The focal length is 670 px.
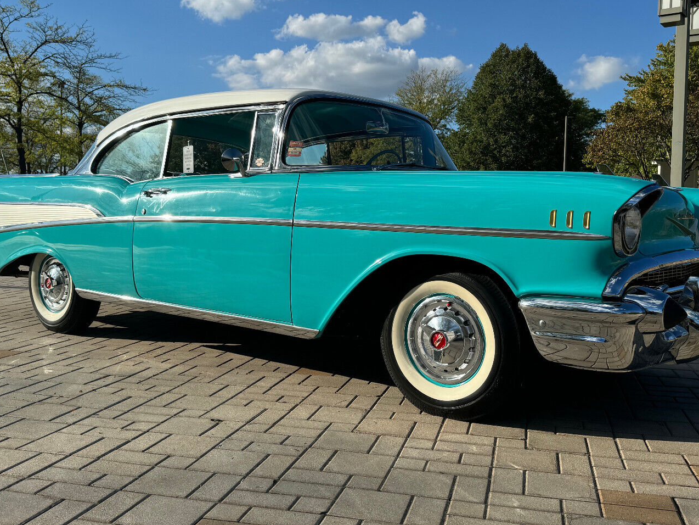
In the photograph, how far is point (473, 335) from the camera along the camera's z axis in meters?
3.19

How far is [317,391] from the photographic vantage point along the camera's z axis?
385cm

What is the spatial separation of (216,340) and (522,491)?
305cm

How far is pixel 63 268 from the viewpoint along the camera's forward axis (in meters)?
5.19

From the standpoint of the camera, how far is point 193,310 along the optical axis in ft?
13.5

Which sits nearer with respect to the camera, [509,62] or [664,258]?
[664,258]

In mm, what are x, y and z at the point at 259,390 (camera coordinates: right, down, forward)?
(-518, 734, 3862)

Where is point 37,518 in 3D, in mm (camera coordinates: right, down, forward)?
(-1071, 878, 2314)

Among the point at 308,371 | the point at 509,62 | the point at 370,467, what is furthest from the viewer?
the point at 509,62

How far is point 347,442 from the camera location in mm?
3066

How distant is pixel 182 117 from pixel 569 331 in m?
2.94

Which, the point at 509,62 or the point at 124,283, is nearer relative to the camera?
the point at 124,283

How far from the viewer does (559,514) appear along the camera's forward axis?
2388mm

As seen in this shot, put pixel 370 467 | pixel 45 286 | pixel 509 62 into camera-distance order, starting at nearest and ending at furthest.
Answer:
pixel 370 467 < pixel 45 286 < pixel 509 62

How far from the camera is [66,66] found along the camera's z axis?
28.2 metres

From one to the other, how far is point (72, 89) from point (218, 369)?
92.3ft

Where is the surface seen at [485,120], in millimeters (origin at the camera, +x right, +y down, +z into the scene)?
(8930, -9332, 44139)

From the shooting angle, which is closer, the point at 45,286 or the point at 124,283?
the point at 124,283

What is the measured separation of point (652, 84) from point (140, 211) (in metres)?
37.6

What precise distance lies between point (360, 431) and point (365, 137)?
1.92m

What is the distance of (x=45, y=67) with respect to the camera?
92.0 feet

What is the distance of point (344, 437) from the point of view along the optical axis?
3.13 metres

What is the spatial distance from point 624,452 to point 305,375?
1.92m
